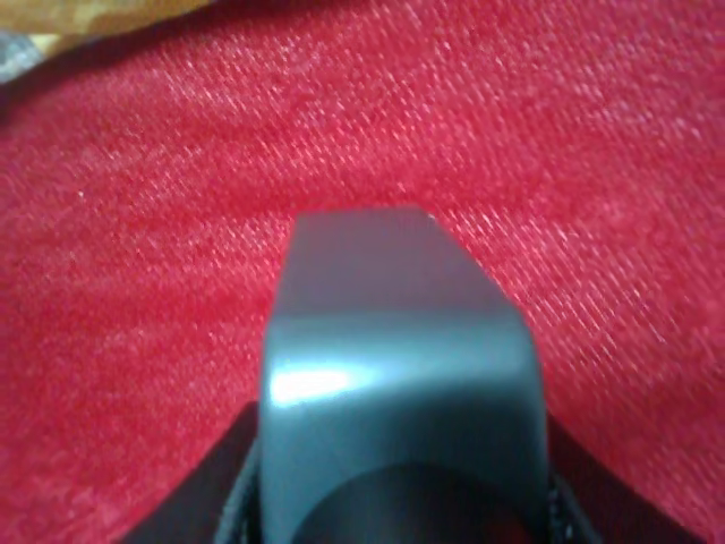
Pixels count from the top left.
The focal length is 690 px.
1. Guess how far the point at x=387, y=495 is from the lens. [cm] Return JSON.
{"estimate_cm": 8.0}
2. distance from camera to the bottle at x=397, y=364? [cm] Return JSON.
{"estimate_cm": 8.6}
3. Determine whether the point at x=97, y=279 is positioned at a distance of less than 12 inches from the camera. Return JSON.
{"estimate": true}
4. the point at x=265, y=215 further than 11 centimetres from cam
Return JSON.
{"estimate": true}
